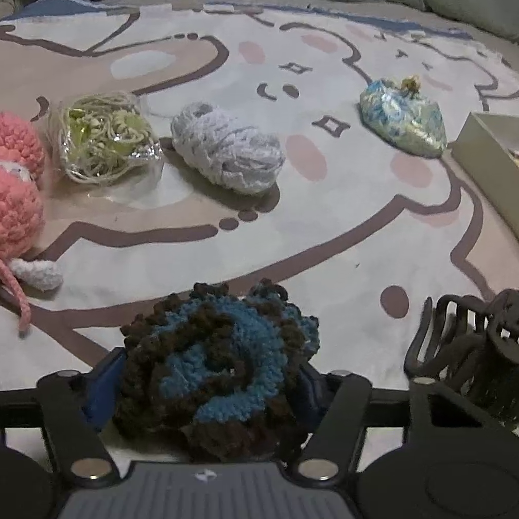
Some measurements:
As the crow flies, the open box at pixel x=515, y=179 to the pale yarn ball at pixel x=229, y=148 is 24 centimeters.
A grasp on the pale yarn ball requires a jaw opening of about 4 centimeters.
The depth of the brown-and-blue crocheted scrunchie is 13 centimeters.
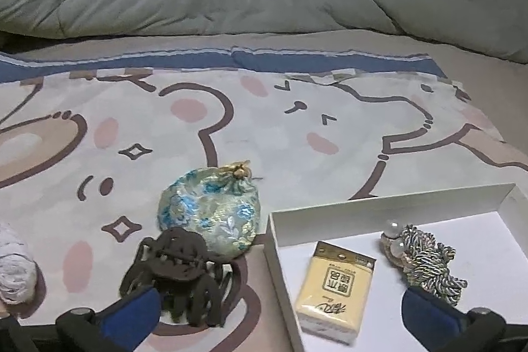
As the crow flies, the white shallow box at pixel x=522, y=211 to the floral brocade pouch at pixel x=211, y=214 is 36 centimeters.
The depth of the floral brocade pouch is 32 centimeters.
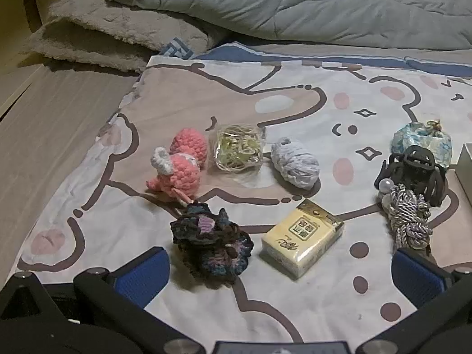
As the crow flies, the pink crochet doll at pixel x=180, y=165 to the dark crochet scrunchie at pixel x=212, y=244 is 12 centimeters.
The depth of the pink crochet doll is 38 centimeters.
